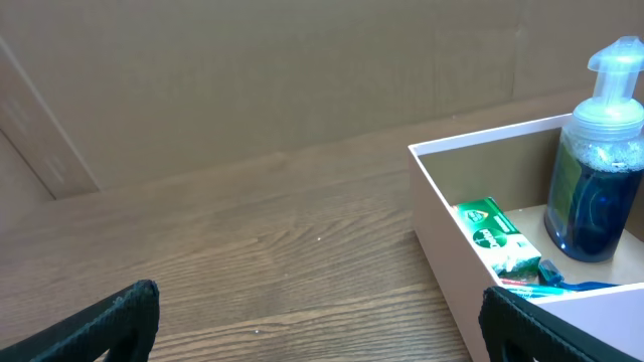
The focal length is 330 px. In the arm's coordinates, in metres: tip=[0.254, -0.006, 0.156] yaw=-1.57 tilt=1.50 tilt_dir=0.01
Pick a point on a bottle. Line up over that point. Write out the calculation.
Bottle: at (600, 152)
Spot straight below the gripper: below the image
Offset right in the image ≈ 0.198 m
Offset up in the image ≈ 0.154 m
Image right, in the arm's axes = (cos(yaw), sin(yaw)) = (cos(-1.57), sin(-1.57)) = (0.001, -1.000)
Image up, in the arm's axes = (-sin(yaw), cos(yaw)) = (1.000, 0.001)
Move = offset right · image right + offset up · image up = 0.198 · (0.001, -1.000) + 0.154 · (1.000, 0.001) = (0.154, -0.198) m
Target = tip + move = (0.254, -0.006) + (0.154, -0.198) = (0.408, -0.204) m
Distance to move = √(0.154² + (-0.198)²) = 0.251 m
Lined up to begin with (within 0.02 m)? 0.251 ≥ 0.02, so no
